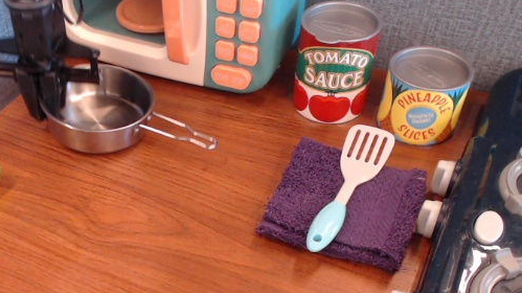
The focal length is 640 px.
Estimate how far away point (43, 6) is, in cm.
48.7
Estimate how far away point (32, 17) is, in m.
0.497
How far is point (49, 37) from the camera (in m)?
0.510
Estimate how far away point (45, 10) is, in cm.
49.4
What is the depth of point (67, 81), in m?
0.541
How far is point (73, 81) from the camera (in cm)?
54.0
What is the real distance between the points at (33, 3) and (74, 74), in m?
0.070
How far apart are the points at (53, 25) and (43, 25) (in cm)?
1.8
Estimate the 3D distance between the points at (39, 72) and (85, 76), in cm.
4.0
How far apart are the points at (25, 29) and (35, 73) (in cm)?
4.4
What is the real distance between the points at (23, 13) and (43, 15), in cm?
1.6
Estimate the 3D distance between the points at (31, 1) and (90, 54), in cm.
6.1
